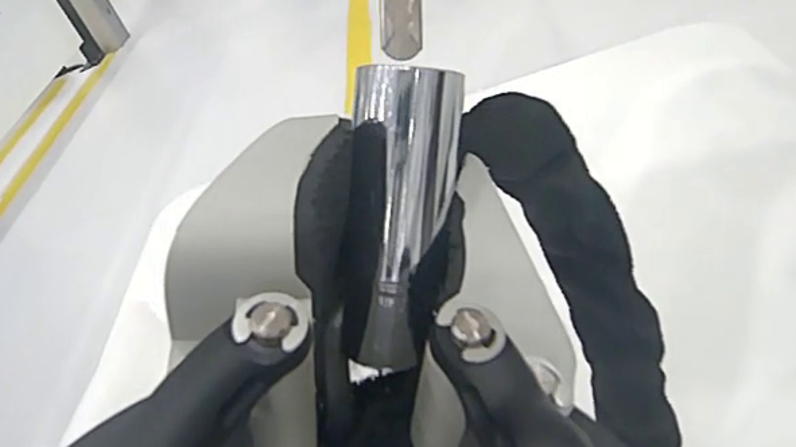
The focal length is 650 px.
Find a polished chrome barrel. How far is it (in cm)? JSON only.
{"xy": [407, 112], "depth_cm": 10.6}
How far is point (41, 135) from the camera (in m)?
3.186
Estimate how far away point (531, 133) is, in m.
0.119
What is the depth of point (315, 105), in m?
2.220
